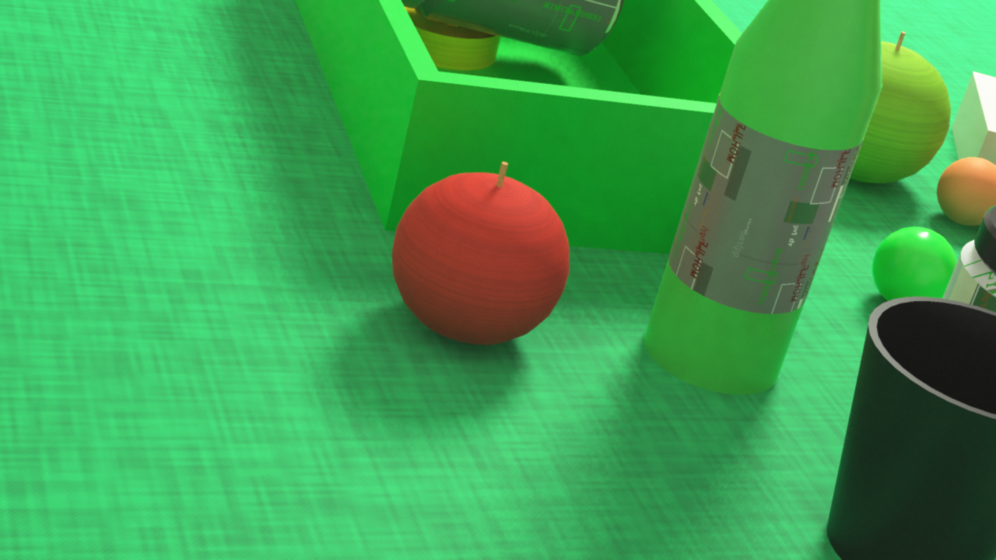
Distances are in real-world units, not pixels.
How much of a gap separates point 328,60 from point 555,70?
149 mm

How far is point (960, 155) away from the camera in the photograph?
1024 millimetres

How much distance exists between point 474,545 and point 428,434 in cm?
6.5

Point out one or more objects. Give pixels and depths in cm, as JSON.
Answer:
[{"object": "ball", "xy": [967, 190], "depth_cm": 91.7}]

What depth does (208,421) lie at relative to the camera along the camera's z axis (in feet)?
2.028

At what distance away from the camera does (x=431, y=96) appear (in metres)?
0.750

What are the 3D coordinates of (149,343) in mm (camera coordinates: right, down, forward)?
(-132, 24, 654)

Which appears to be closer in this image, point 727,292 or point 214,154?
point 727,292

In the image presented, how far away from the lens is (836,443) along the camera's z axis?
0.705 metres

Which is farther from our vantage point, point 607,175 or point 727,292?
point 607,175

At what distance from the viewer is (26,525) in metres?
0.547

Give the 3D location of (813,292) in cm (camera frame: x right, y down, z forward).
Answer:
(15.1, 0.6, 82.4)

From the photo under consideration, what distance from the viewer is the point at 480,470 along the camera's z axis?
0.631 m

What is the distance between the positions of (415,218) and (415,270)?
0.022 metres

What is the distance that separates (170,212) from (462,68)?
262mm

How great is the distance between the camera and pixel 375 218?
2.582 feet

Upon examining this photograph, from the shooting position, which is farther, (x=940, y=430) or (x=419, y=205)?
(x=419, y=205)

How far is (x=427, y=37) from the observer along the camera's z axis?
0.951 metres
